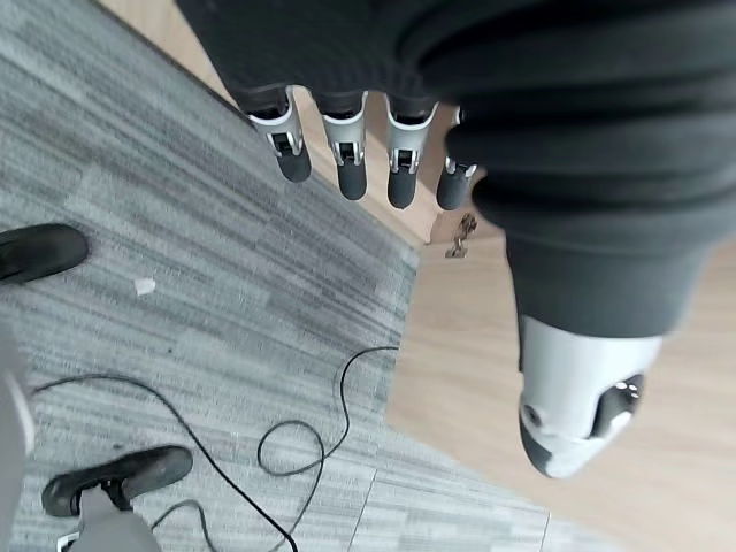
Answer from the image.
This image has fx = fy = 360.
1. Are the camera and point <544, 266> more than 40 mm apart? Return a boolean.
True
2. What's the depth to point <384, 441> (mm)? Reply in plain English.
Point <384, 441> sits 855 mm from the camera.
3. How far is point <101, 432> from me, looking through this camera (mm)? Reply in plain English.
From the viewpoint of this photo, point <101, 432> is 521 mm away.
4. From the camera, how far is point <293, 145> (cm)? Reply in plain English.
The camera sees point <293, 145> at a depth of 14.9 cm.
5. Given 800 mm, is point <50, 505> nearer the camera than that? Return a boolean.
True
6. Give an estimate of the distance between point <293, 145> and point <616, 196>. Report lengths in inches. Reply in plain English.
The distance from point <293, 145> to point <616, 196> is 5.1 in.
